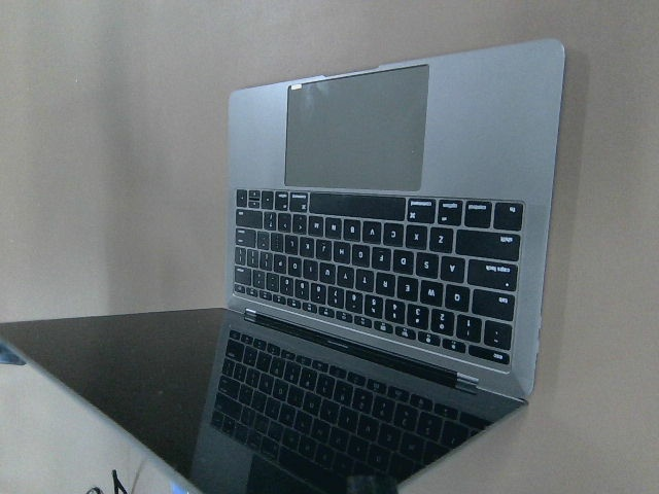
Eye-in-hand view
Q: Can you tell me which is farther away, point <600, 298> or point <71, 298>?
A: Point <71, 298>.
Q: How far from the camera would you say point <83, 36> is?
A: 67.8 cm.
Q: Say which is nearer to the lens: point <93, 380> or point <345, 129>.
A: Point <93, 380>.
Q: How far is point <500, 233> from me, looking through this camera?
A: 29.3 cm.
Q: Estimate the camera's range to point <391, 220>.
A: 34.4 cm.
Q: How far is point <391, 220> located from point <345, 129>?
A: 8.3 cm.
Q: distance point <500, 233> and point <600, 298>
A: 6.5 cm.
